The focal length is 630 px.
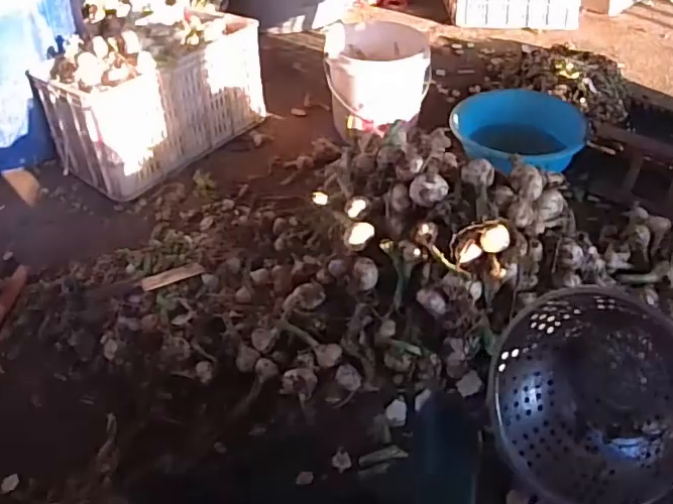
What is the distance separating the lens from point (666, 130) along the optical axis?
1.32 m

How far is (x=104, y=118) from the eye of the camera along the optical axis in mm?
1339

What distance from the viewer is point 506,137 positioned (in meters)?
1.52

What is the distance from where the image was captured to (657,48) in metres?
2.21

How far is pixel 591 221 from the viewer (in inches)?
53.17

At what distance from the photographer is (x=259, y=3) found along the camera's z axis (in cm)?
219.3

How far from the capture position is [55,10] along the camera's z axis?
1450 mm

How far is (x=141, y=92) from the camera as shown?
136.6cm

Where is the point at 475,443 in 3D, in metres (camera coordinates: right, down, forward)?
(0.190, 0.268, 0.817)

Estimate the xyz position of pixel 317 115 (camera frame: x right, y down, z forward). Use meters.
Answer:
(-0.052, -0.386, 1.741)

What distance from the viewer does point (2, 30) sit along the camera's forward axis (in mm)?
1364

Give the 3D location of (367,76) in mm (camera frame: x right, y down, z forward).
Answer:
(78, -433, 1502)
